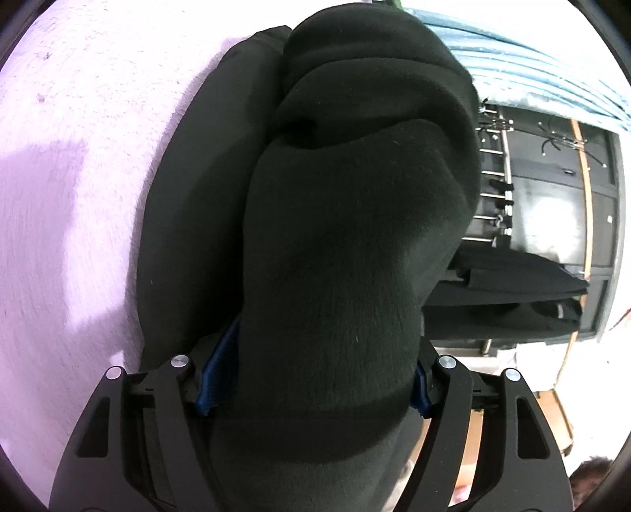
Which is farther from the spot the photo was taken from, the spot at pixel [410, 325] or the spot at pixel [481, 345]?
The spot at pixel [481, 345].
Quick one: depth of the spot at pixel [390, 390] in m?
0.062 metres.
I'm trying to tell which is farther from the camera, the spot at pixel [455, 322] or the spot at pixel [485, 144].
The spot at pixel [485, 144].
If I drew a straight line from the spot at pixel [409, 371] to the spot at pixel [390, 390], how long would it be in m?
0.009 metres.
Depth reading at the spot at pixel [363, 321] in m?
0.066 metres.
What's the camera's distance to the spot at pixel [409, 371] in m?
0.066 metres.
